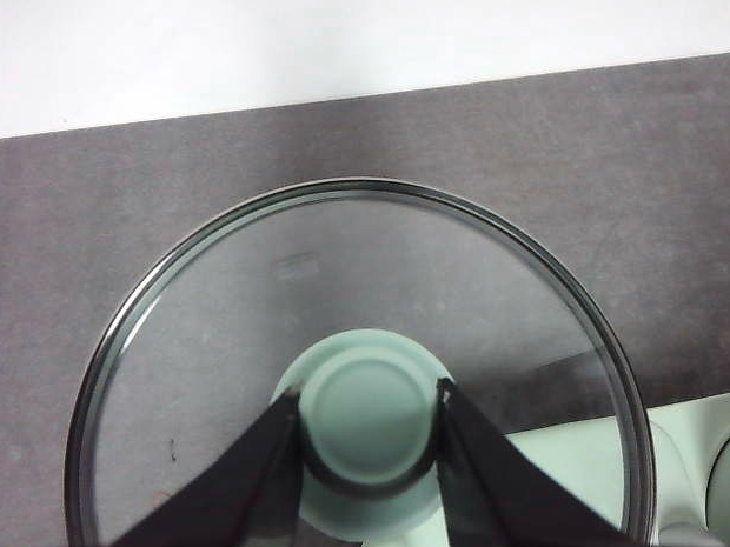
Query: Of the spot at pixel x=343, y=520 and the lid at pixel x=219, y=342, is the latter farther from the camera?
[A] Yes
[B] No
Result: A
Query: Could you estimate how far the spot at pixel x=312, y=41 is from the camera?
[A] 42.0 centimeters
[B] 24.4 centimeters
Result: A
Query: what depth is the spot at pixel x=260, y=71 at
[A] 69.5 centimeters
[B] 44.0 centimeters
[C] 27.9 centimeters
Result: B
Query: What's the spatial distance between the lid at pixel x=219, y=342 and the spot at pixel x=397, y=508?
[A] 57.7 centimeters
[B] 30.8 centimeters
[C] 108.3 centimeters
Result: B
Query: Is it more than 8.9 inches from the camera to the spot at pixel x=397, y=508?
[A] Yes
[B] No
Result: B
